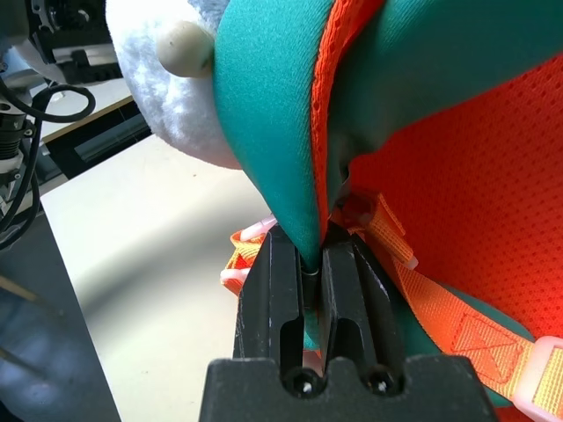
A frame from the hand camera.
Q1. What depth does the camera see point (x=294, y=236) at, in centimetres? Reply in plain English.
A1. Point (x=294, y=236) has a depth from the camera of 9.9 centimetres.

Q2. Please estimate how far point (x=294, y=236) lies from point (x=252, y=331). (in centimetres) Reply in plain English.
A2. distance from point (x=294, y=236) to point (x=252, y=331) is roughly 3.2 centimetres

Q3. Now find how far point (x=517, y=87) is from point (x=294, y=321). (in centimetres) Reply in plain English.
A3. The distance of point (x=294, y=321) from point (x=517, y=87) is about 12.3 centimetres.

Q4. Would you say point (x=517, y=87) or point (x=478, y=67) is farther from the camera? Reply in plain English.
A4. Of point (x=517, y=87) and point (x=478, y=67), the one sitting further away is point (x=517, y=87).

